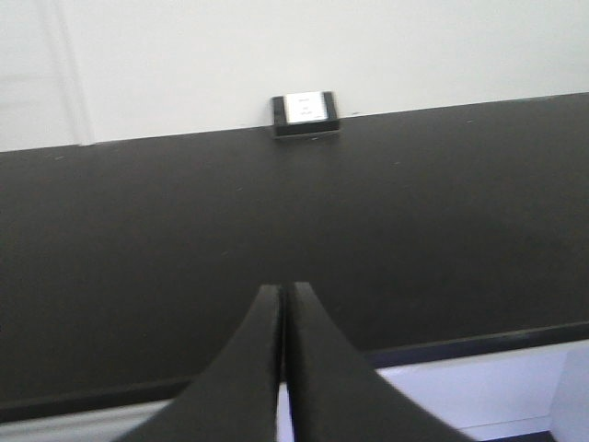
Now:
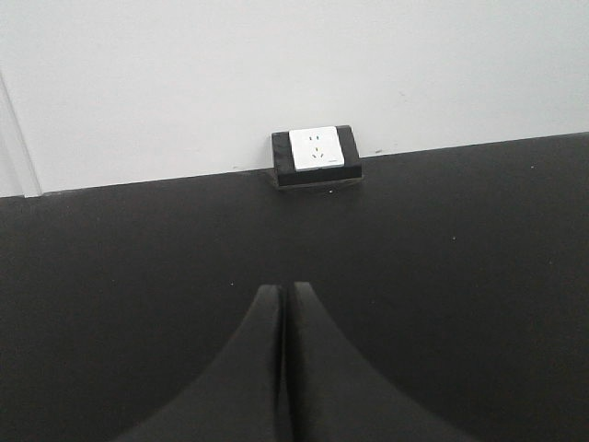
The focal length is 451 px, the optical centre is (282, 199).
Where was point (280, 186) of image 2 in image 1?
[276, 136]
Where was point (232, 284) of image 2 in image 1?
[239, 189]
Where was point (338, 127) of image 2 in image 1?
[324, 92]
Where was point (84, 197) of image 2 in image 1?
[127, 144]
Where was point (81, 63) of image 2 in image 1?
[127, 40]
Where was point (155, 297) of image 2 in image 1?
[187, 196]
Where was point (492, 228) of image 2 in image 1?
[428, 157]
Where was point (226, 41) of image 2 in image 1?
[237, 24]
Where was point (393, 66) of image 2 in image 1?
[365, 44]
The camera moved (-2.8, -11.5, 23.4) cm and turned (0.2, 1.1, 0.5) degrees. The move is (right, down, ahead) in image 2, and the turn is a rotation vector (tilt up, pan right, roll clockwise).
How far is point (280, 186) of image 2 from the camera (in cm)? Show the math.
In image 1: (276, 136)
Lens distortion: small
With the camera's turn undone = (276, 136) rotated by (-0.2, -1.1, -0.5) degrees = (267, 138)
Disparity in y = 138 - 186 = -48 px
Pixels from centre = 138 - 199 = -61 px
Depth = (focal length · move down - pixels from centre · move ahead) / disparity = (451 · (-11.5) - (-61) · 23.4) / (-48) = (-5186.5 - (-1427.4)) / (-48) = -3759.1 / (-48) = 78.3 cm
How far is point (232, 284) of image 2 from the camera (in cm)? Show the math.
In image 1: (239, 189)
Lens distortion: small
With the camera's turn undone = (239, 189) rotated by (-0.2, -1.1, -0.5) degrees = (230, 191)
Disparity in y = 191 - 284 = -93 px
Pixels from centre = 191 - 199 = -8 px
Depth = (focal length · move down - pixels from centre · move ahead) / disparity = (451 · (-11.5) - (-8) · 23.4) / (-93) = (-5186.5 - (-187.2)) / (-93) = -4999.3 / (-93) = 53.8 cm
